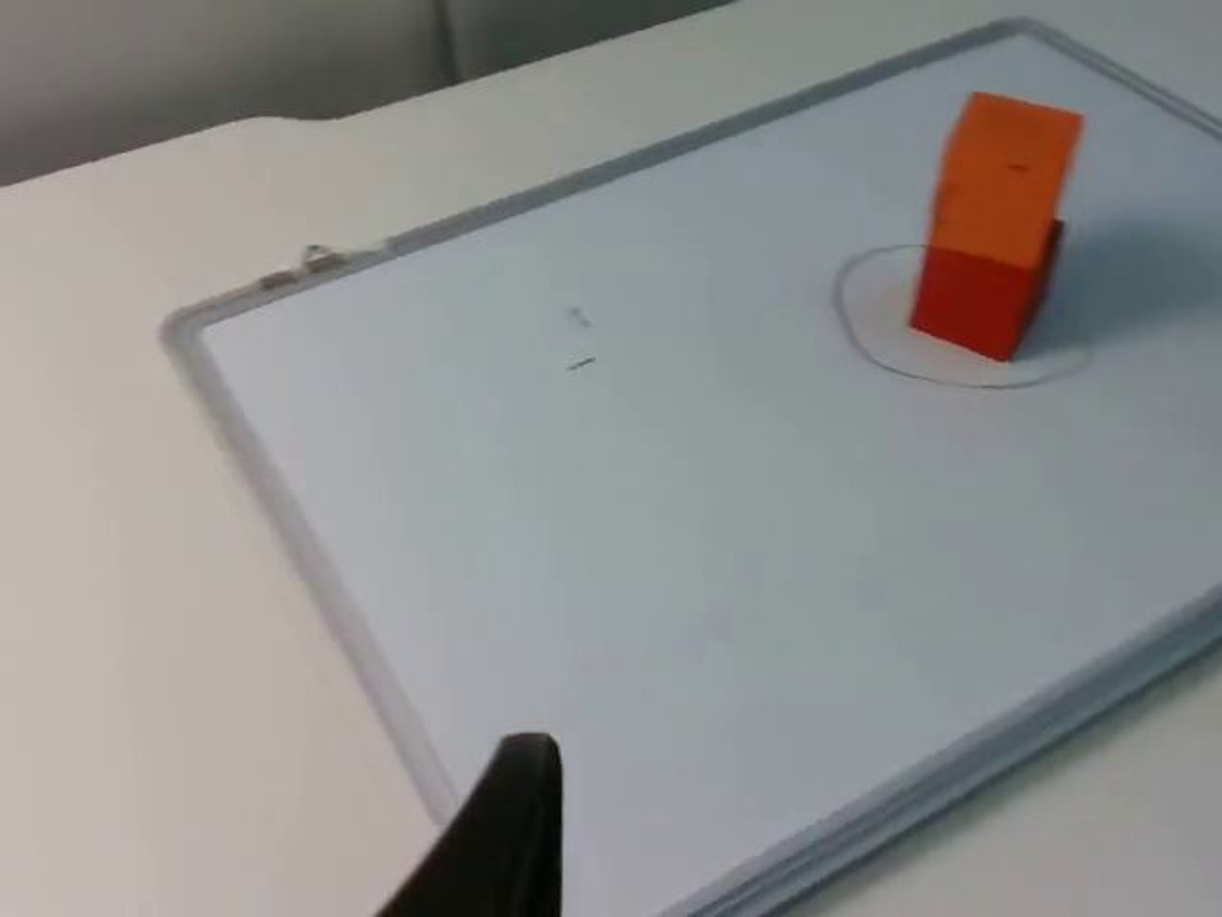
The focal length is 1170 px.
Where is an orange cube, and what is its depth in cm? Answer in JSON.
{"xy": [995, 230], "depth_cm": 50.9}
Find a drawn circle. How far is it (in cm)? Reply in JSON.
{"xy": [875, 281], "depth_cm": 60.1}
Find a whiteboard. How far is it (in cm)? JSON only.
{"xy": [596, 488], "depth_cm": 51.0}
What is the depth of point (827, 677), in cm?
44.4
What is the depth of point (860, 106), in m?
0.722
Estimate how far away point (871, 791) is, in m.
0.413
